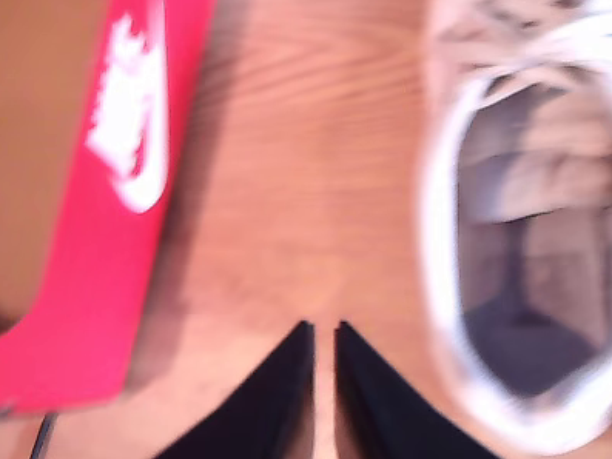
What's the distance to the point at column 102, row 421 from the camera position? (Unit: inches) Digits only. 15.4
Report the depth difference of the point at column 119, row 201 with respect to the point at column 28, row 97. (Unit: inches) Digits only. -4.3
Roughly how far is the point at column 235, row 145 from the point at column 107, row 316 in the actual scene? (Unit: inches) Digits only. 4.4
